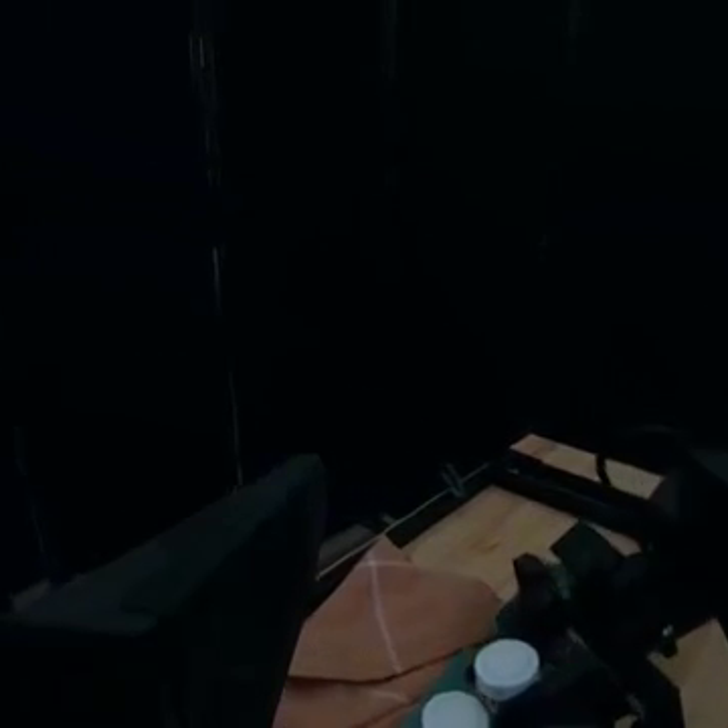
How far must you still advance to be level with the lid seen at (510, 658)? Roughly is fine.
0.27 metres.

